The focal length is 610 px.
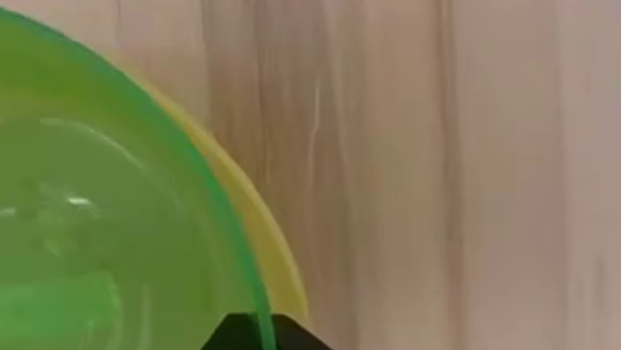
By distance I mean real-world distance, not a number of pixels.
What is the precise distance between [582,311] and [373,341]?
46 millimetres

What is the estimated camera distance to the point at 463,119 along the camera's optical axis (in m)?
0.140

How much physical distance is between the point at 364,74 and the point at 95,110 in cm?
5.8

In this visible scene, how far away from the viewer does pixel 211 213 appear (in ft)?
0.417

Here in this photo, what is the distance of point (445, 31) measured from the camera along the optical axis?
138mm

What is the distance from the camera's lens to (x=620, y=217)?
0.470 ft

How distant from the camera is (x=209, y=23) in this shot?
138 millimetres

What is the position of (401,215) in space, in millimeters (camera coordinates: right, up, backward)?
(20, -9, -142)

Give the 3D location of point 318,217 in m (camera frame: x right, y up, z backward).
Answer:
(0.001, -0.010, -0.142)

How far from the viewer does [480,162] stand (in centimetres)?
14.1

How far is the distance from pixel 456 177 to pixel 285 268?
43 millimetres

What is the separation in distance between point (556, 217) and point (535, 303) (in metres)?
0.020

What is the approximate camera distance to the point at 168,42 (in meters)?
0.138

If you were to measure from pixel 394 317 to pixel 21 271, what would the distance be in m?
0.086

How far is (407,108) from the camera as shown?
0.140m

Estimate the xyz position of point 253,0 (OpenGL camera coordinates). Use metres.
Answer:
(-0.013, 0.038, -0.137)

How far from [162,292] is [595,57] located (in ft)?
0.340

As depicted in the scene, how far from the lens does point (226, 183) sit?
0.464 feet
